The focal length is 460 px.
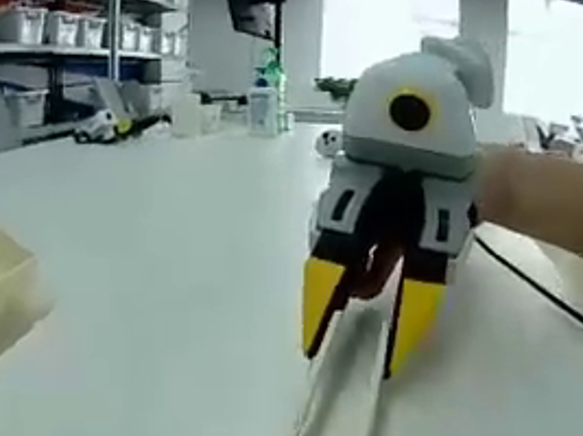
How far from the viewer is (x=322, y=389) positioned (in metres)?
0.196

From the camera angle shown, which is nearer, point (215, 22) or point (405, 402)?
point (405, 402)

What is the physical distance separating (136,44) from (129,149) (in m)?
3.067

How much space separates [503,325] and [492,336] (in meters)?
0.020

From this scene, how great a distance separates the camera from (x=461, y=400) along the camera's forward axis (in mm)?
191

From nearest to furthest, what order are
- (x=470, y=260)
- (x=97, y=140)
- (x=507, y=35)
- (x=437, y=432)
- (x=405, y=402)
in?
1. (x=437, y=432)
2. (x=405, y=402)
3. (x=470, y=260)
4. (x=97, y=140)
5. (x=507, y=35)

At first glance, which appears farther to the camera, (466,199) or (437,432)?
(466,199)

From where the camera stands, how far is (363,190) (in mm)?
258

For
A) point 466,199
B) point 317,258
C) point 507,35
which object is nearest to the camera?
point 317,258

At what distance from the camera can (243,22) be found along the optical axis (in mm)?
1941

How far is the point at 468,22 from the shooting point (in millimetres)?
5019

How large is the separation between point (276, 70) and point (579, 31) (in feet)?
17.711

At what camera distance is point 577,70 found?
480.0 centimetres

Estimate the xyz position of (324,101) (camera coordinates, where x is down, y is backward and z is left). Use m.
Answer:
(-1.064, -4.092, -0.297)

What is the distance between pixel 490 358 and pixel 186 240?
0.853 ft

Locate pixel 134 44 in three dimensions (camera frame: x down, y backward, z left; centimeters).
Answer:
(-151.0, -356.8, 129.7)

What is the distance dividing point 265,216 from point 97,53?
3.176 m

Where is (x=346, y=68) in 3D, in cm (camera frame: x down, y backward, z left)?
(-181.8, -535.5, -65.8)

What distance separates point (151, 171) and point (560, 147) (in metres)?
4.619

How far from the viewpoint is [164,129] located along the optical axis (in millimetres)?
1426

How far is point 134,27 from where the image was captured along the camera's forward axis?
3505mm

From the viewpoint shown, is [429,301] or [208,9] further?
[208,9]

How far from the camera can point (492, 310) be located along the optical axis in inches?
11.09
